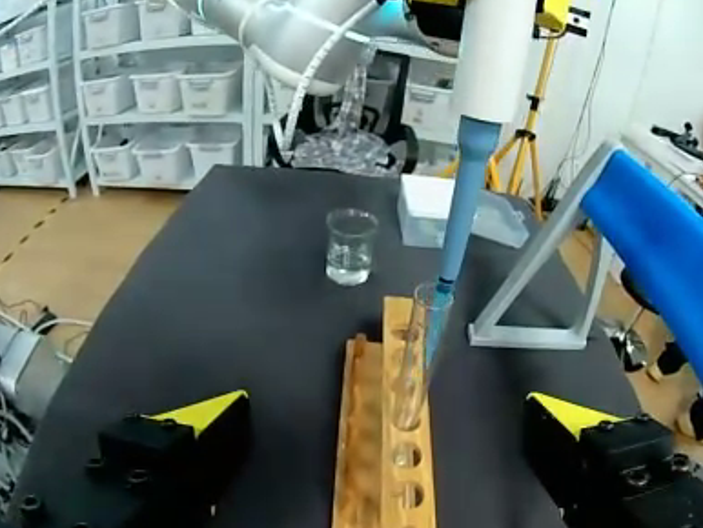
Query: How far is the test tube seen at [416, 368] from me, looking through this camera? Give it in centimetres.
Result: 22.4 centimetres
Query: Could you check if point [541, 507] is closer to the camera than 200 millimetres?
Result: no
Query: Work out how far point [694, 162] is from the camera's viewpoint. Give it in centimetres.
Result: 136.5 centimetres
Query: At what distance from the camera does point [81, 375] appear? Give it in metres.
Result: 0.343 metres
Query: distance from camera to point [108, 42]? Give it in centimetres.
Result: 152.3 centimetres
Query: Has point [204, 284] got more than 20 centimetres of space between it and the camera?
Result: yes
